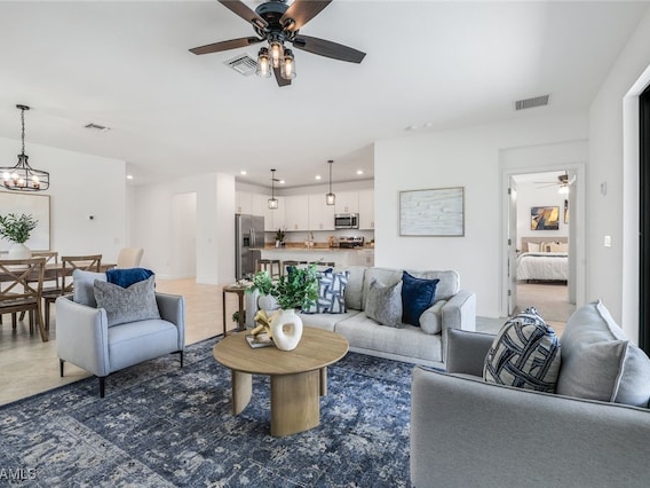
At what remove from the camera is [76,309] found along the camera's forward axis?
97.0 inches

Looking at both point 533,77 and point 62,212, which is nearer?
point 533,77

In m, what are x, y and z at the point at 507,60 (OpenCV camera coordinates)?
(1.58, -1.60, 2.85)

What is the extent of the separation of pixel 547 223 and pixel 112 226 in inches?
420

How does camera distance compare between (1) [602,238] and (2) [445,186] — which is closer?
(1) [602,238]

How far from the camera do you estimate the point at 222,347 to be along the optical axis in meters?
2.15

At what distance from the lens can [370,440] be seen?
6.09 feet

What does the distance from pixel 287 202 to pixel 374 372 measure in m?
7.46

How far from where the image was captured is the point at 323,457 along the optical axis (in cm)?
172

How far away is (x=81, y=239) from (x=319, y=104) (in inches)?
201

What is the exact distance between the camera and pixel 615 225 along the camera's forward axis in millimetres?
2924

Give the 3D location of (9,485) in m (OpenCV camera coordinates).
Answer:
(-1.49, 1.14, 1.54)

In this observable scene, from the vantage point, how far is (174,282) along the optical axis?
330 inches

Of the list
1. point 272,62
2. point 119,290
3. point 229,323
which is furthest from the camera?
point 229,323

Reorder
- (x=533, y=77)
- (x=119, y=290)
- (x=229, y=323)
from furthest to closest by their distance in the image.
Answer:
(x=229, y=323) → (x=533, y=77) → (x=119, y=290)

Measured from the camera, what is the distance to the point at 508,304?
4631 mm

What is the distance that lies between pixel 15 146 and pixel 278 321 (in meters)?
5.84

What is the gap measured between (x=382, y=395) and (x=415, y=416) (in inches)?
48.4

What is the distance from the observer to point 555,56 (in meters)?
2.82

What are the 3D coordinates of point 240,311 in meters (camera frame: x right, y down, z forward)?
(-0.98, 0.78, 3.80)

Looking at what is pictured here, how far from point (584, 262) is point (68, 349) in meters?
5.61

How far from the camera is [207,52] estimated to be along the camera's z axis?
2.28 metres

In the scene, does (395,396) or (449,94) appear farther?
(449,94)
